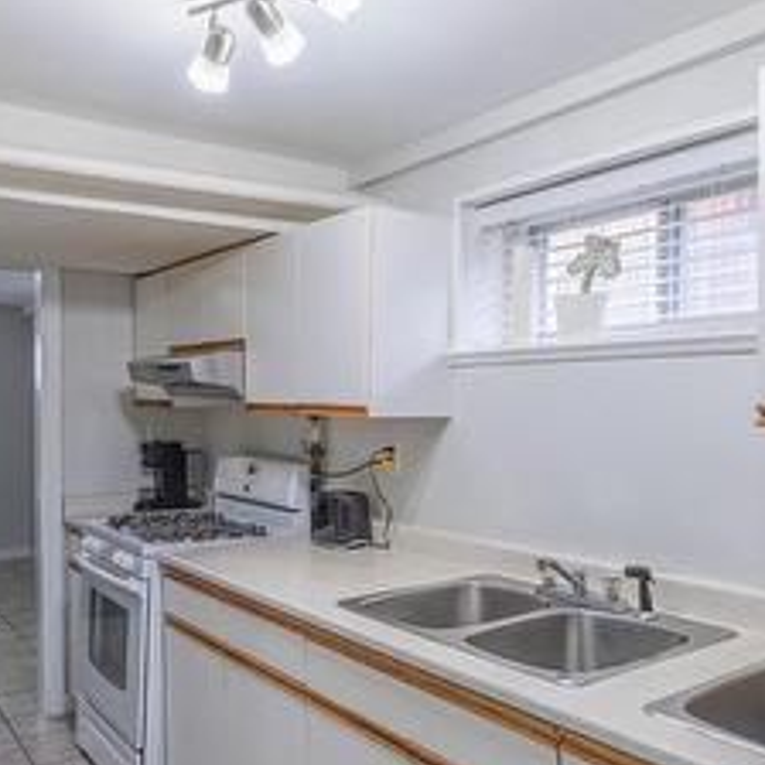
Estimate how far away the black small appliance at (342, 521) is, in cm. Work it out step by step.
Edges: (312, 519), (372, 519)
True span: about 20.7 cm
Span in pixels = 372 - 312 = 60 px
Focal length: about 860 px
Depth = focal length * true span / span in pixels = 860 * 20.7 / 60 = 296.7 cm
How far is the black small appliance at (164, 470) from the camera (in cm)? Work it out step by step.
Edges: (164, 439), (164, 509)
True span: about 32.1 cm
Span in pixels = 509 - 439 = 70 px
Depth = focal length * true span / span in pixels = 860 * 32.1 / 70 = 394.4 cm
